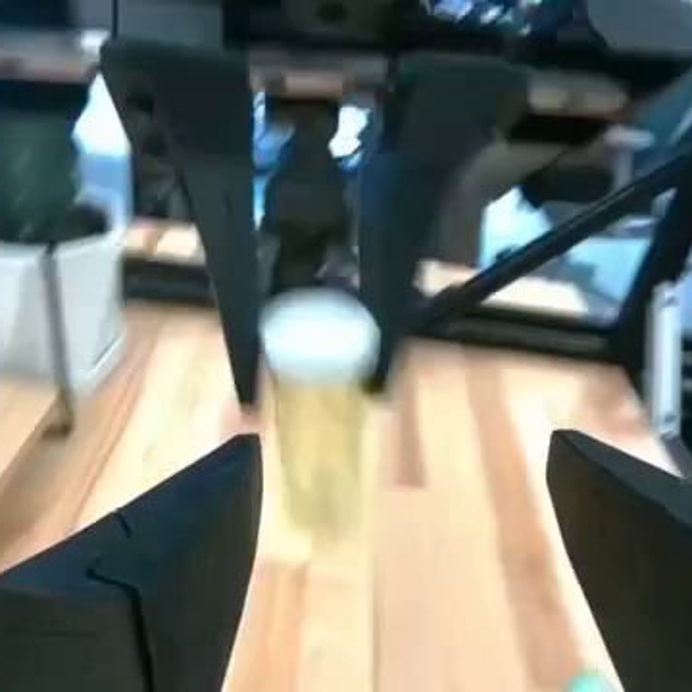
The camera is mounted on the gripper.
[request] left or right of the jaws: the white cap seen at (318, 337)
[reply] Left
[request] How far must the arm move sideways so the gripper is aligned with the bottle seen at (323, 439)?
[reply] 1.6 cm to the left
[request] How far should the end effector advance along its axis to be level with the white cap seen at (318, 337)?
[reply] 2.9 cm
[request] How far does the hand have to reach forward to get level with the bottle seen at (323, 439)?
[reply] 2.6 cm
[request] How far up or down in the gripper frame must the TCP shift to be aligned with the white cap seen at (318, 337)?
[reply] 1.3 cm up
